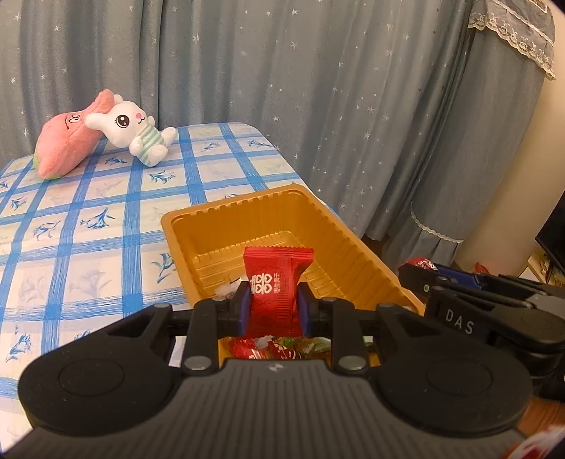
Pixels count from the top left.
Question: How far back from the lens is the point at (262,213)? Tell me briefly.
Answer: Roughly 37.0 cm.

Question: I need to know: is the point at (303,160) over 170 cm from the camera? True or false?
Answer: False.

Question: Say the depth of the point at (338,235). Tell me briefly.
Answer: Depth: 32.8 cm.

Question: Estimate the camera's range to the point at (52,189). Answer in a sentence.
Answer: The camera is 39.8 cm from the point at (52,189).

Question: Compute the norm of the vector from the point at (391,17) to the point at (333,243). Tell me briefly.
Answer: 93.1 cm or so.

Question: Tell me the distance between the camera and the point at (333,243). Tell me briefly.
Answer: 33.7 cm, roughly.

Question: Where along the depth axis is the point at (249,222), counting from the camera? Tell me briefly.
Answer: 36.6 cm, roughly.

Question: what is distance of the point at (391,17) to the camera
Tell me briefly.
Answer: Depth: 68.3 cm.

